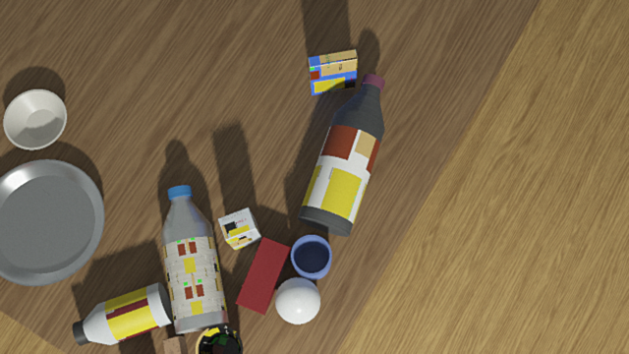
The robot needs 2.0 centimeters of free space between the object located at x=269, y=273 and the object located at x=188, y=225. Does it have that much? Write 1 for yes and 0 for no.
0
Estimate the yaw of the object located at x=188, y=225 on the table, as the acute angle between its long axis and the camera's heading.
7°
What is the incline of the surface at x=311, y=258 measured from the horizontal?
0°
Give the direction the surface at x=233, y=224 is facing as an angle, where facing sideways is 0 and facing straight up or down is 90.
90°
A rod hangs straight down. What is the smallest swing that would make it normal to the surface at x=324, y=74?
90°
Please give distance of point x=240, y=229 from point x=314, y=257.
12.0 centimeters
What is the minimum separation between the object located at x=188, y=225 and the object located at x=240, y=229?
1.6 centimeters
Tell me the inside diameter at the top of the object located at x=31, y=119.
8.0 centimeters
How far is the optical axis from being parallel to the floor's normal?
14°
